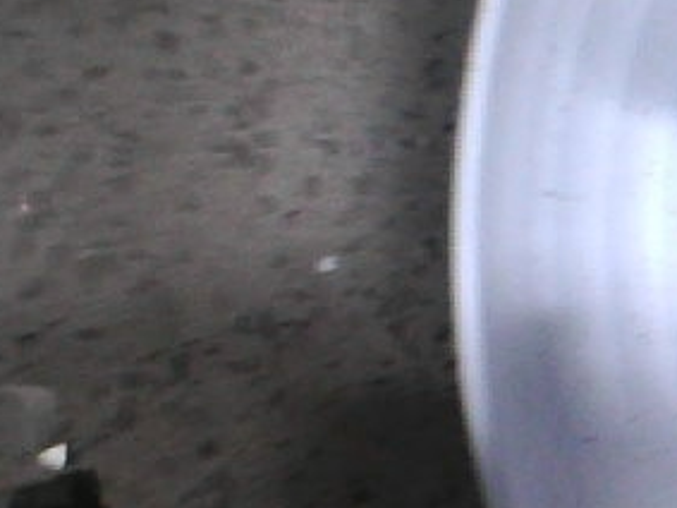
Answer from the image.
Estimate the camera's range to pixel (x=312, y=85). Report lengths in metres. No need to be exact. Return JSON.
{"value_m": 0.16}
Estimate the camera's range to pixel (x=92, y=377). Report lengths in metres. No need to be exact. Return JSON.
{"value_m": 0.16}
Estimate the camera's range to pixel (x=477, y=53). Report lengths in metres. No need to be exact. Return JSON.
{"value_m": 0.13}
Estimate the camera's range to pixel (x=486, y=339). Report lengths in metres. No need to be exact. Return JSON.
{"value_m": 0.14}
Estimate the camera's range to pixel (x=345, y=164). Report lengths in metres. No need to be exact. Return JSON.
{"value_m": 0.16}
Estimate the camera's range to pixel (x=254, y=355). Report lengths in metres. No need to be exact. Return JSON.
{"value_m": 0.16}
